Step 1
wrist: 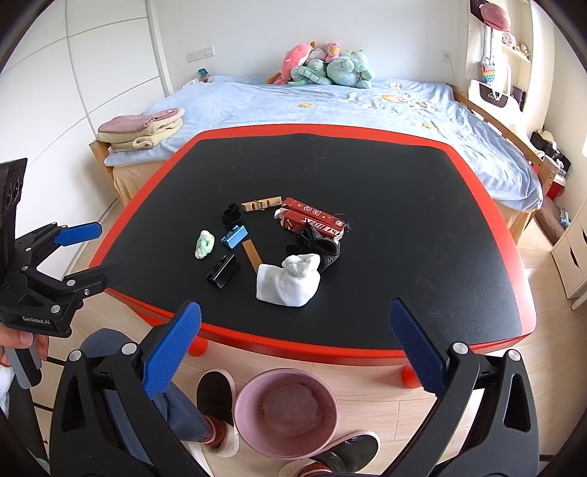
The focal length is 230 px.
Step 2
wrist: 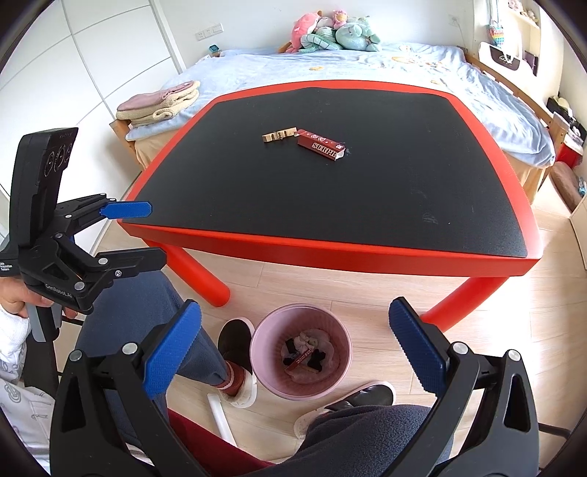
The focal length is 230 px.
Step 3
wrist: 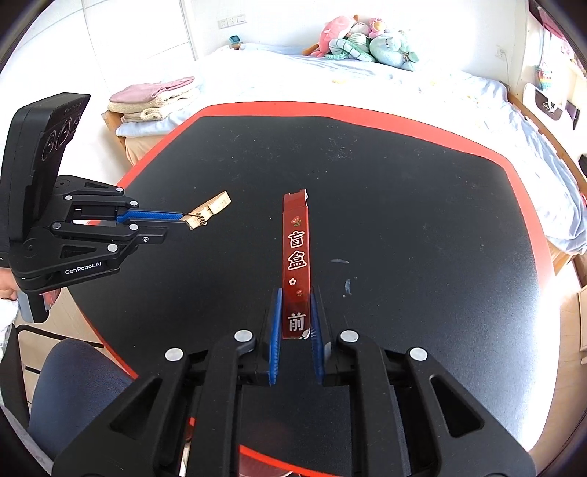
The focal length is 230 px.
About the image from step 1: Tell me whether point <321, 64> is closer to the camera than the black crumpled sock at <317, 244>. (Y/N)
N.
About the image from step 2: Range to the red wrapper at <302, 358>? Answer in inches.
22 inches.
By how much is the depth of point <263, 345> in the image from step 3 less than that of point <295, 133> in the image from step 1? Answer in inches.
17 inches.
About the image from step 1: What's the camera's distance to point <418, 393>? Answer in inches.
19 inches.
